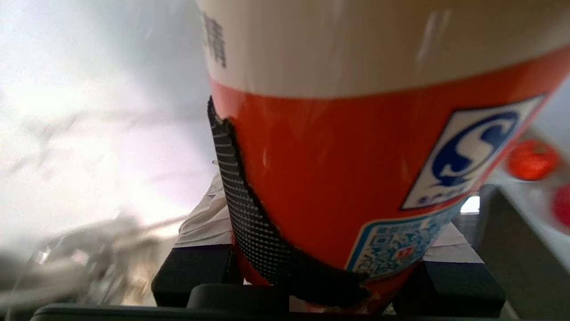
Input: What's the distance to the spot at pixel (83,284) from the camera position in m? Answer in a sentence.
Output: It's 0.544 m away.
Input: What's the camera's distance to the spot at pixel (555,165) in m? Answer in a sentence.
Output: The depth is 0.550 m.
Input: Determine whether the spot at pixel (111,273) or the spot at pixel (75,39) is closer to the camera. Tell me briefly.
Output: Closer: the spot at pixel (75,39)
